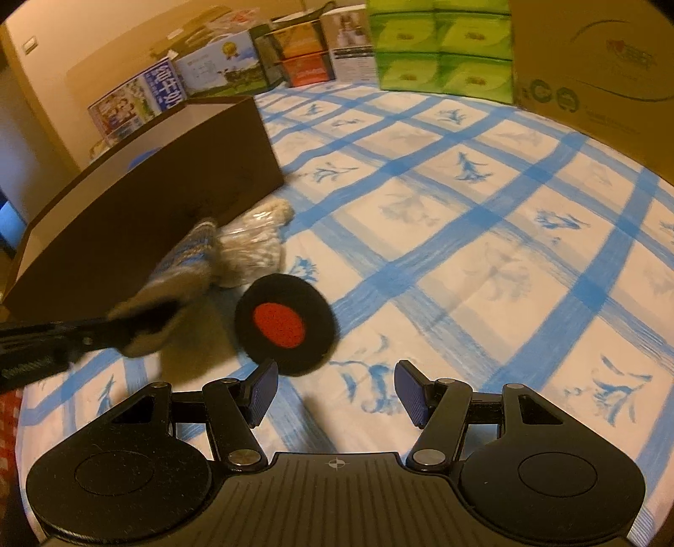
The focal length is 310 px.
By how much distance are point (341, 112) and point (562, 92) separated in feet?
1.215

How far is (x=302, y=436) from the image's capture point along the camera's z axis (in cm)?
17.7

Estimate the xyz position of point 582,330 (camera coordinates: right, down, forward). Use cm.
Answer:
(17.0, 2.8, 16.7)

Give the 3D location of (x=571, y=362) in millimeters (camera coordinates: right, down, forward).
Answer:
(152, 47, 158)

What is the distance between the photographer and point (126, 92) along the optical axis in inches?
24.19

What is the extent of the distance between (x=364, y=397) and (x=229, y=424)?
127 mm

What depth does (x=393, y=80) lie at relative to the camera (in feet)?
1.632

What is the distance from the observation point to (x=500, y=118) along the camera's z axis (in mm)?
359

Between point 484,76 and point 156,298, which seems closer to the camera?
point 156,298

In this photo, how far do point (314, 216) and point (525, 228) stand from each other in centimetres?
19.9

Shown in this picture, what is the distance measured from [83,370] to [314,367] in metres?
0.268

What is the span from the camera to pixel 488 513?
39 mm

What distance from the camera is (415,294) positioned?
222mm

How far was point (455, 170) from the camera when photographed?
0.305 metres

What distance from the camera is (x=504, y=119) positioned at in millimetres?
356

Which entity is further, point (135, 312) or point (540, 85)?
point (540, 85)

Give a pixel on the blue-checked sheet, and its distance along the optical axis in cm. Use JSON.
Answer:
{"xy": [484, 235], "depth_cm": 24.1}

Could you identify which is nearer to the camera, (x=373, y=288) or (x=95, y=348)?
(x=95, y=348)

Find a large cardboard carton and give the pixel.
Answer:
(597, 50)
